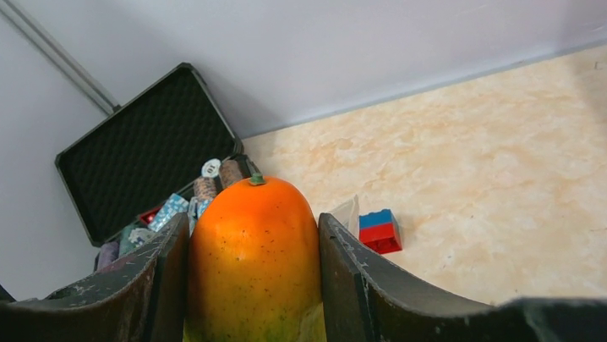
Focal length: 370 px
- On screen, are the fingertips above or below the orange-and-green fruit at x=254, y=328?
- The fingertips appear above the orange-and-green fruit at x=254, y=328 in the camera image.
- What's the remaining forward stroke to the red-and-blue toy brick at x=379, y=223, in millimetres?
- About 145 mm.
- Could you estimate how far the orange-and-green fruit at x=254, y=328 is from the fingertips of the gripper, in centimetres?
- I'd put it at 4.7 cm.
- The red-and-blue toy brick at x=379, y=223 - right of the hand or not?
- Yes.
